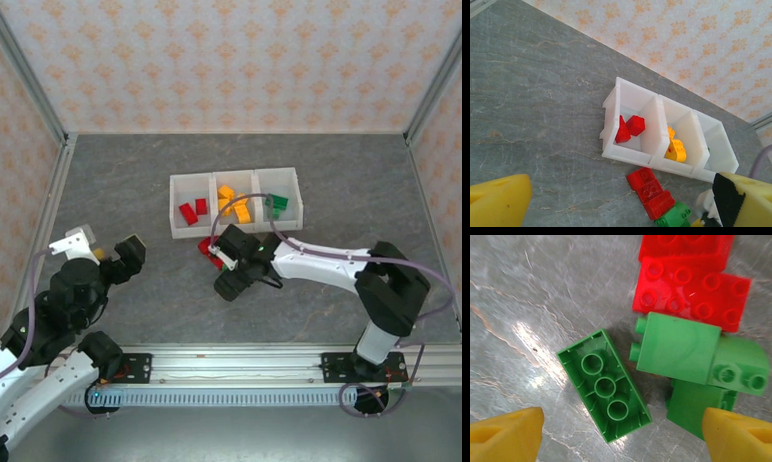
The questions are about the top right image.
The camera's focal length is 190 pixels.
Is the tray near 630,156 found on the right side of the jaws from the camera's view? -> yes
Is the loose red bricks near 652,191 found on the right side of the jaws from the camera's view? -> yes
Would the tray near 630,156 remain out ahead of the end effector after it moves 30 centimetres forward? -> no
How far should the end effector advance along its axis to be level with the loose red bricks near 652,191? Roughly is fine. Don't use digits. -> twenty centimetres
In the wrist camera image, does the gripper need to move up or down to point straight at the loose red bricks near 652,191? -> down
